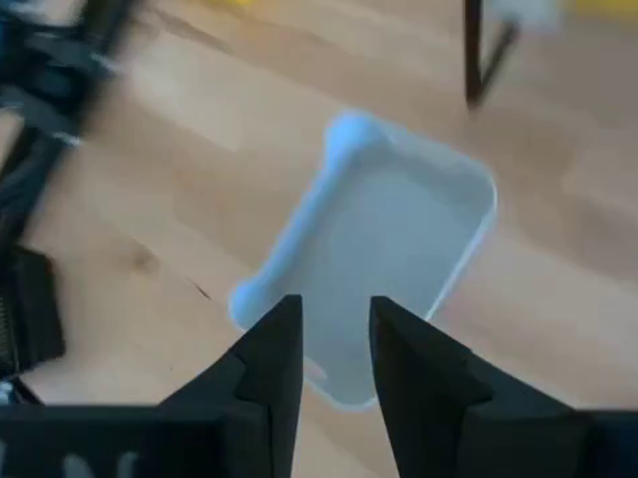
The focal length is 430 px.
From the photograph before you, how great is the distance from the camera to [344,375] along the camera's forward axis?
0.392m

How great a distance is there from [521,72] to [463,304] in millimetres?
205

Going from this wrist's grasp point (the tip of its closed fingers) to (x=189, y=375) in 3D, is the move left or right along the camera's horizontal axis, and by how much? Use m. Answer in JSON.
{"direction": "left", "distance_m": 0.142}

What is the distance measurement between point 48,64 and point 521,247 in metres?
0.566

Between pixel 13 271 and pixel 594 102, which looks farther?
pixel 13 271

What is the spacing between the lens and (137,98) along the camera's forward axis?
1.694 feet

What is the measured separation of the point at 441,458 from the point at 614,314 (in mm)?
334

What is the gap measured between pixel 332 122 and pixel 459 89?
119 millimetres

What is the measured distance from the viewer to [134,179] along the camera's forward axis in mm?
502

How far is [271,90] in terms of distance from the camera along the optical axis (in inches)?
17.89

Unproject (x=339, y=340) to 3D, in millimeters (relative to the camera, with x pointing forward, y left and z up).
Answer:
(398, -18, -93)

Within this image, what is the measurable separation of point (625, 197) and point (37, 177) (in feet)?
2.103

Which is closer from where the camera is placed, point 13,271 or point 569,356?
point 569,356

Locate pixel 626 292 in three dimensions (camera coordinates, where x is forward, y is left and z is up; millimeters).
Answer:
(332, -230, -40)

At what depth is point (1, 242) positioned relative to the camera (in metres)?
0.551

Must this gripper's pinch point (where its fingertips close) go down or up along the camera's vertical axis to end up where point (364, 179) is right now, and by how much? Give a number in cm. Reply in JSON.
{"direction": "up", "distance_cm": 7.4}

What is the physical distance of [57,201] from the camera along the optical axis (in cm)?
54.1

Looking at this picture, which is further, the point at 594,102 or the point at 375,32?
the point at 375,32

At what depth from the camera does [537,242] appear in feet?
1.165

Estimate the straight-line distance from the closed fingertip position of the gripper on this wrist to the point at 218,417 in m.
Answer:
0.077

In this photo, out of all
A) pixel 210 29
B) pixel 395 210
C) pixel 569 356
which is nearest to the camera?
pixel 569 356

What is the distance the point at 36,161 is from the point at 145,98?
174mm

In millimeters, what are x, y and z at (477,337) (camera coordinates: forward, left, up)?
(361, -130, -82)

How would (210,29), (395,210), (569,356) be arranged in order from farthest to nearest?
1. (210,29)
2. (395,210)
3. (569,356)

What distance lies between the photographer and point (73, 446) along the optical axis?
0.111 feet

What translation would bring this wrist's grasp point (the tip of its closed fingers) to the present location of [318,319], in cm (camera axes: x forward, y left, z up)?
(29.7, 0.6, -5.7)

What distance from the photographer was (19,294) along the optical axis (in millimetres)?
487
